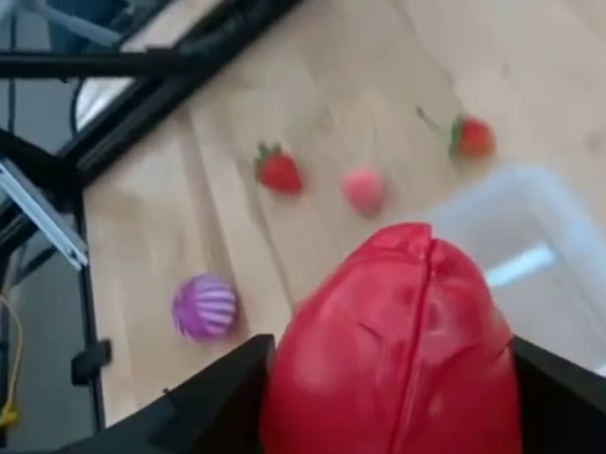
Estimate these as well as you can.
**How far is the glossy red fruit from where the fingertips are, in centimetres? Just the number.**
4.0

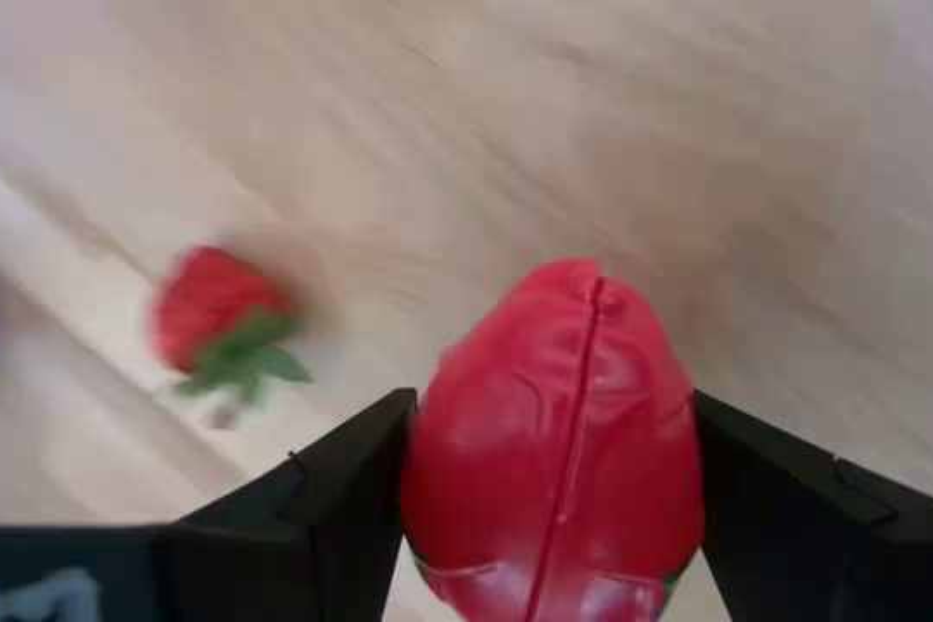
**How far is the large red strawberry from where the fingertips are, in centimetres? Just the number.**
4.1

